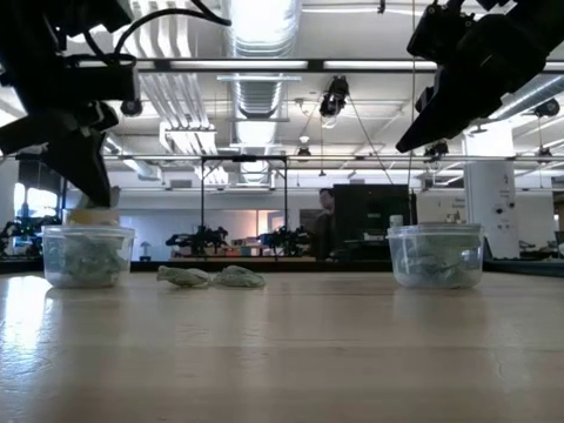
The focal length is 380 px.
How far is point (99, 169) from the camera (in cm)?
38.6
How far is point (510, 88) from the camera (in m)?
0.31
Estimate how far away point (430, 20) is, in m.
0.37
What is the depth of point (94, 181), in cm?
38.9
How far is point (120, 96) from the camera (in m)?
0.36
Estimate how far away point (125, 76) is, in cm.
35.7
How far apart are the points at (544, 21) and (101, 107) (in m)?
0.45
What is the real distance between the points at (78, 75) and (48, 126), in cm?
8.2
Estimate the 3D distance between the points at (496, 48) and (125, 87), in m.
0.31
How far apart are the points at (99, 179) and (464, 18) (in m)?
0.38
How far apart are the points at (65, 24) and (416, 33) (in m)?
0.33
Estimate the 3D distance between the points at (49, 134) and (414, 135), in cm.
32.3
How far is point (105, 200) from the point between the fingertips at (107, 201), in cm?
0.5
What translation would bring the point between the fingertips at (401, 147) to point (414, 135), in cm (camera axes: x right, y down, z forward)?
0.6, -0.9, -1.6
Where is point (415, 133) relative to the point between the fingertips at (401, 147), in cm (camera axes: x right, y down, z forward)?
0.7, -1.1, -1.7
